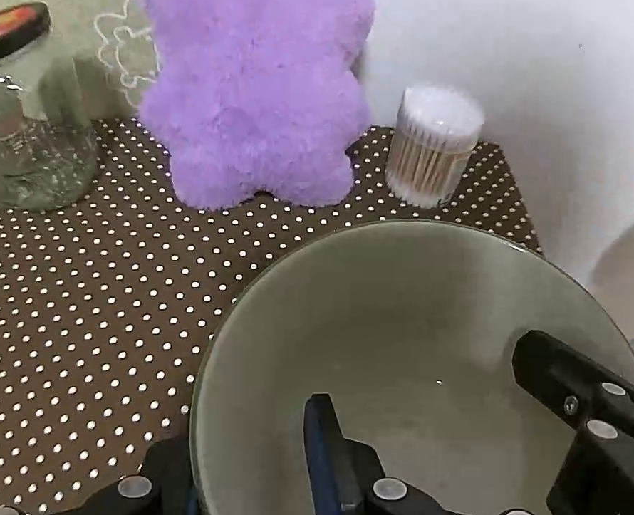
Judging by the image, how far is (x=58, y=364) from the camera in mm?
208

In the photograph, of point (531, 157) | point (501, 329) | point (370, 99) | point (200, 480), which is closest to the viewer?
point (200, 480)

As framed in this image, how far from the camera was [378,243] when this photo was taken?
128mm

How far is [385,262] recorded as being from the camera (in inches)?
5.10

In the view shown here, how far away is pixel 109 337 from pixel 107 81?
235 mm

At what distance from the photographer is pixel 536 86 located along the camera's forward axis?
33.7 cm

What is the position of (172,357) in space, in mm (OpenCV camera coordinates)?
(-76, 53, 220)

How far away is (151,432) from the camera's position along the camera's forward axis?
0.637 feet

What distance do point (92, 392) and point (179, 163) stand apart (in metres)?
0.146

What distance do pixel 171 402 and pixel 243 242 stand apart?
0.363ft

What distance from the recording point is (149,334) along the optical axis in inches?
8.93

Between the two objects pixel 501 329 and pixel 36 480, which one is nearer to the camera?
pixel 501 329

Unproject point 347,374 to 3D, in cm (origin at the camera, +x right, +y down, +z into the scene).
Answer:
(1.0, 3.6, 13.1)

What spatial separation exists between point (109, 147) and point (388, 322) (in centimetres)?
29.0

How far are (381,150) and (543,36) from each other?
7.04 inches

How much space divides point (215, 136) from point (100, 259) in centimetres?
10.7

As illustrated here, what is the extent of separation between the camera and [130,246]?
26.2 centimetres

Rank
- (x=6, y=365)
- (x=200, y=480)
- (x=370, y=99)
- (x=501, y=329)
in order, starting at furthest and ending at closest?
(x=370, y=99)
(x=6, y=365)
(x=501, y=329)
(x=200, y=480)

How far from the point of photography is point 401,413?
0.134 m

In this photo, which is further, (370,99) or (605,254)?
(605,254)

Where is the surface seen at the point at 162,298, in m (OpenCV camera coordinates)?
(-0.089, 0.023, 0.241)

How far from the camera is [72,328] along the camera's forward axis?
222mm

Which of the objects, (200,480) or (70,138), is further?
(70,138)
